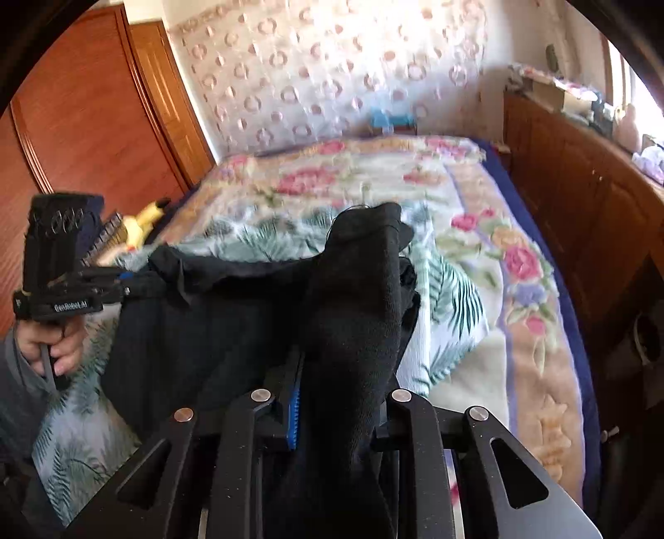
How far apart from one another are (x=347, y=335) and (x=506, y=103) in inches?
73.13

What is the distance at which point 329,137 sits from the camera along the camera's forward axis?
1651mm

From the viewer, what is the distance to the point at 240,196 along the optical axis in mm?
977

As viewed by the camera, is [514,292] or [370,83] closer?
[514,292]

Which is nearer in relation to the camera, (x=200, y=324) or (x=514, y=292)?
(x=200, y=324)

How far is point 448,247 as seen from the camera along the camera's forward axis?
0.541 meters

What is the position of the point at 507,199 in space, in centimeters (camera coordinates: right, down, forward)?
(58.4, -28.2, 66.6)

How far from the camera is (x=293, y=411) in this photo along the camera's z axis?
0.251 feet

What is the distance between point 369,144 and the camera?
3.363ft

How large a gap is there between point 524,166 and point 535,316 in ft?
3.977

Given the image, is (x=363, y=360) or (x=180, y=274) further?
(x=180, y=274)

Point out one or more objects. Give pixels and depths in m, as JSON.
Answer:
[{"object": "floral quilted bedspread", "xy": [477, 232], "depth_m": 0.563}]

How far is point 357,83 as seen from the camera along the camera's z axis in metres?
1.298

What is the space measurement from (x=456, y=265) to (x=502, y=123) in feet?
4.961

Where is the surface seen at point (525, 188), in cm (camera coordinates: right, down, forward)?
(111.1, -55.1, 107.4)

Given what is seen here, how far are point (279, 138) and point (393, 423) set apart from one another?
205.3 centimetres

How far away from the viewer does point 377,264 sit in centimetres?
11.3

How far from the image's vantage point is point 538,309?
0.390 meters
